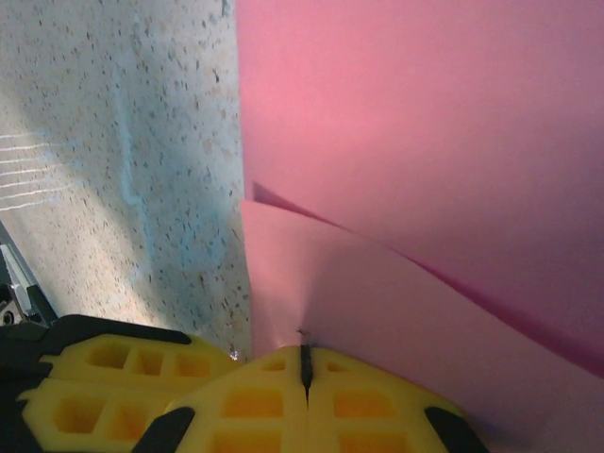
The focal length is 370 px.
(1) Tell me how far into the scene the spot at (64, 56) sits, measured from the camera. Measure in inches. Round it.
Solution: Looks like 6 inches.
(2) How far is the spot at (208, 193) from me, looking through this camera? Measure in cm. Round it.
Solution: Maybe 11 centimetres.
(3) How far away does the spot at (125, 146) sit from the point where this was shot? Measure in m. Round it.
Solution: About 0.14 metres.
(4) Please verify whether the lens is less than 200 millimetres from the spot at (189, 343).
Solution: Yes.
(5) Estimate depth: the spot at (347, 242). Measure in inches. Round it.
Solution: The spot at (347, 242) sits about 3 inches away.
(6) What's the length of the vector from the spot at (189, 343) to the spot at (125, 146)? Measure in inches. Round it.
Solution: They're about 3 inches apart.
